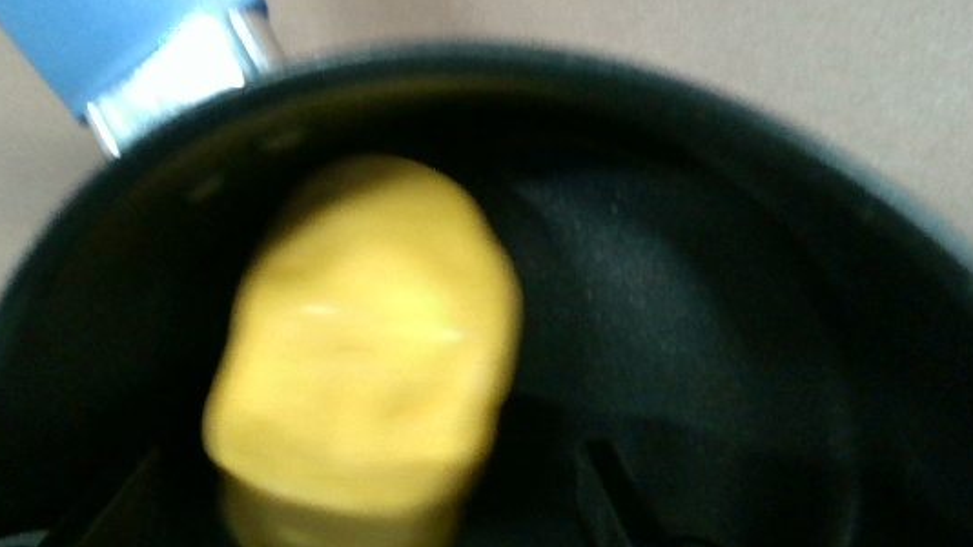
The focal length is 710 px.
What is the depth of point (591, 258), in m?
0.161
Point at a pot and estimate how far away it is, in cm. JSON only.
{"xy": [706, 309], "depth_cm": 15.5}
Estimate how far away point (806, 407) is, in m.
0.150
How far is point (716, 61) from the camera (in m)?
0.157
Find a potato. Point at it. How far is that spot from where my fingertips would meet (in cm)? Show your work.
Where the fingertips would meet: at (371, 456), depth ≈ 16.4 cm
Potato: at (370, 391), depth ≈ 11.5 cm
Ahead = object depth - fingertip depth = 11.5 - 16.4 = -4.9 cm
Right of the fingertips ≈ 0.3 cm
Down from the fingertips ≈ -2.9 cm
Distance = √(ahead² + right² + down²) = √((-4.9)² + 0.3² + (-2.9)²) = 5.7 cm
